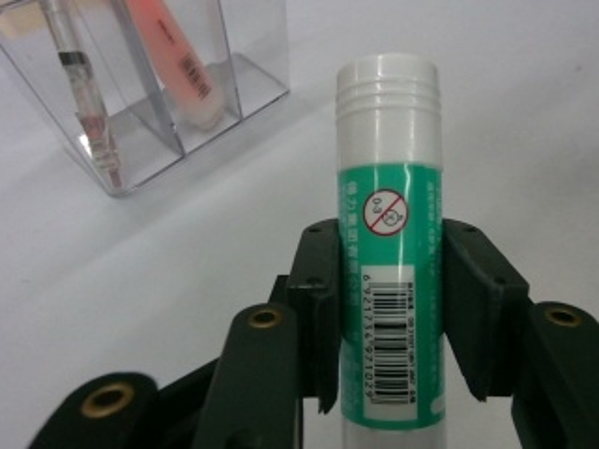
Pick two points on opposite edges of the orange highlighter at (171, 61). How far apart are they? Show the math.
Actual size ≈ 2.0 cm
Edge pixels: (156, 70), (193, 48)
Size in the image = √((193 - 156)² + (70 - 48)²) = 43 px
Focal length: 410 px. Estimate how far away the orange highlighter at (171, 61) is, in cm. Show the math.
Distance = focal length × actual size / size in the image = 410 × 2.0 / 43 = 19.1 cm
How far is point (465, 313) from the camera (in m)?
0.07
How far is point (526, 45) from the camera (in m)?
0.32
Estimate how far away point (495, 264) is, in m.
0.07
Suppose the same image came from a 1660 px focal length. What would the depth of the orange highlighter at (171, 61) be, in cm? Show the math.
Distance = focal length × actual size / size in the image = 1660 × 2.0 / 43 = 77.2 cm
